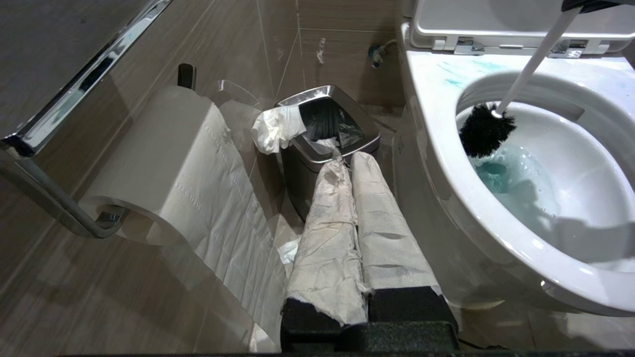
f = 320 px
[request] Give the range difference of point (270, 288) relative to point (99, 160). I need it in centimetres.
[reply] Around 17.6 centimetres deeper.
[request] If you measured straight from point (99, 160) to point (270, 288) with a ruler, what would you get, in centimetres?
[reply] I'd say 27.1 centimetres.
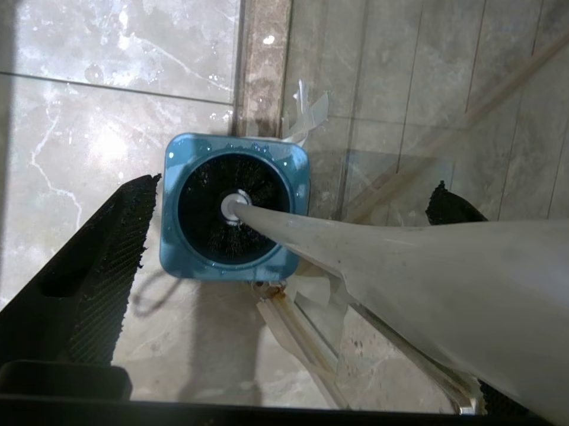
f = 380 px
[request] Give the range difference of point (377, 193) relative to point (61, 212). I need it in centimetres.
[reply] Around 8.8 centimetres deeper.
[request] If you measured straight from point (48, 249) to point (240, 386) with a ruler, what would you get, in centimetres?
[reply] I'd say 27.5 centimetres.
